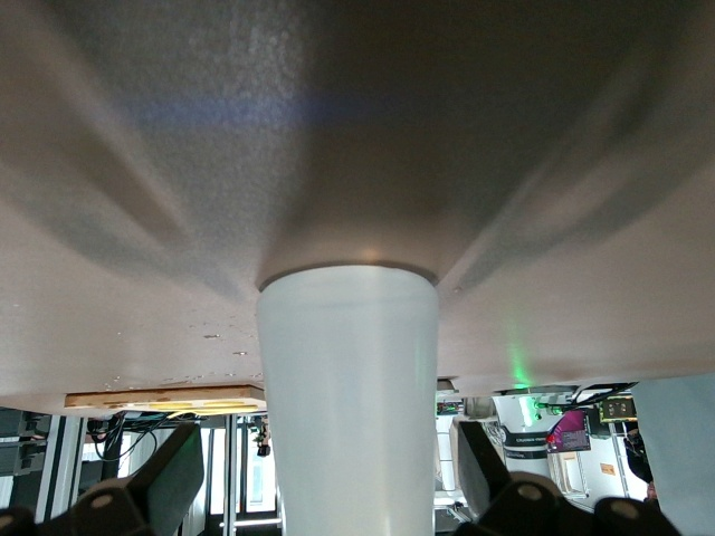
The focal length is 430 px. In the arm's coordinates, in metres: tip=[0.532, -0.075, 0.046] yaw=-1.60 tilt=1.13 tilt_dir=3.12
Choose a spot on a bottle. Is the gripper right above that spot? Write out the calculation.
Bottle: at (348, 391)
Where the gripper would land: (329, 298)
Error right in the image: about 0.008 m
Error up in the image: about 0.029 m, after correcting for the viewing angle (in raw pixels, the point is below the landing spot)
Image right, in the arm's axes = (cos(yaw), sin(yaw)) = (cos(-1.60), sin(-1.60)) = (-0.029, -1.000)
Image up, in the arm's axes = (-sin(yaw), cos(yaw)) = (1.000, -0.029)
Move = error right * image right + error up * image up = 0.008 * (-0.029, -1.000) + 0.029 * (1.000, -0.029) = (0.029, -0.009) m
Target = tip + move = (0.532, -0.075) + (0.029, -0.009) = (0.561, -0.084) m
Length of the move = sqrt(0.029^2 + (-0.009)^2) = 0.030 m
Lined up (within 0.02 m)? 0.030 >= 0.02, so no
